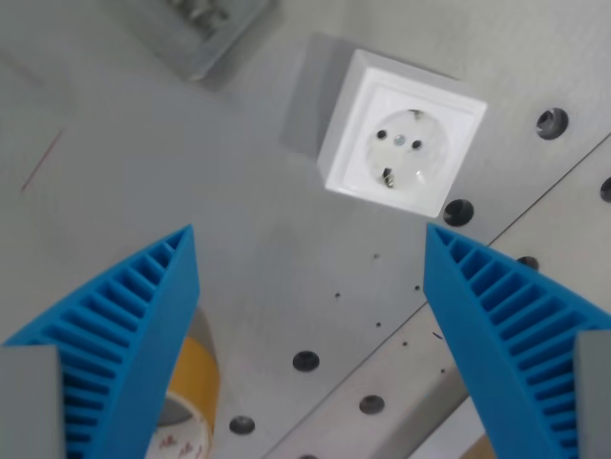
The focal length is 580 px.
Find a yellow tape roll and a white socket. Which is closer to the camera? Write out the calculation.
Yellow tape roll: pixel (183, 437), depth ~ 38.8 cm
White socket: pixel (406, 121), depth ~ 28.5 cm
Comparison: 28.5 < 38.8
Closer: white socket
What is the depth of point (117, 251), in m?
0.346
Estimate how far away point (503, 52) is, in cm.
31.0
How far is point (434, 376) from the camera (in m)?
0.402
